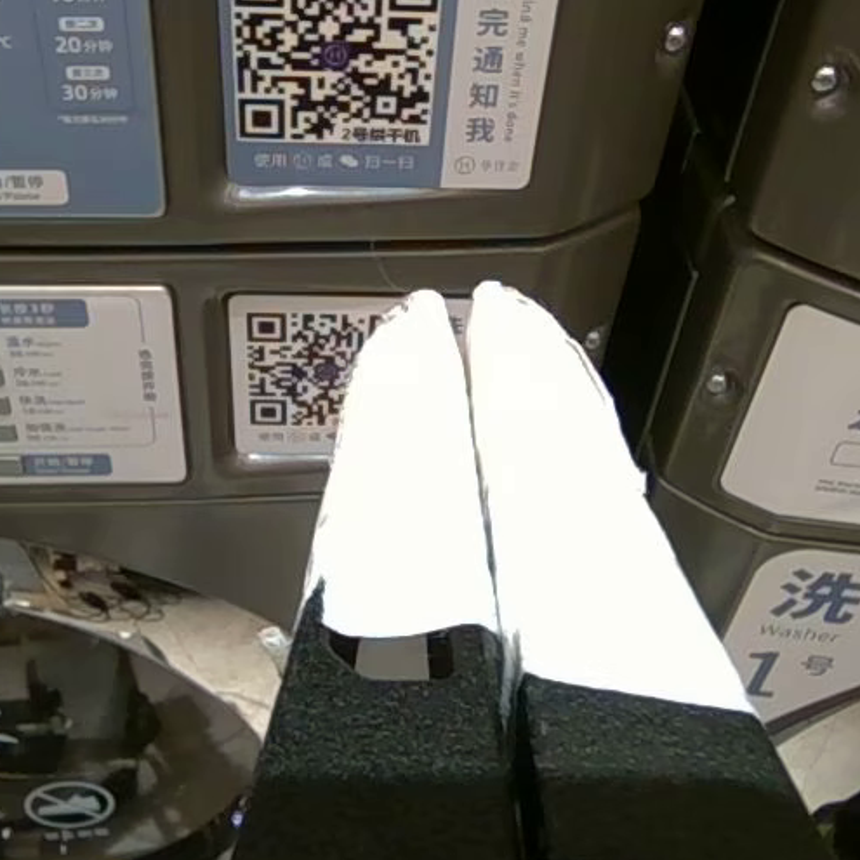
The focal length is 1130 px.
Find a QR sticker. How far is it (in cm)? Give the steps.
Position in the image: (336, 18)
Edge pixels: (231, 48), (438, 52)
Span in pixels = sqrt((438 - 231)^2 + (52 - 48)^2) = 207 px
True span ≈ 6.1 cm
Depth = focal length * true span / span in pixels = 1130 * 6.1 / 207 = 33.3 cm
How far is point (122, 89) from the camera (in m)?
0.34
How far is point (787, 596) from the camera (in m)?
0.50
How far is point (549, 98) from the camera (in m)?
0.35
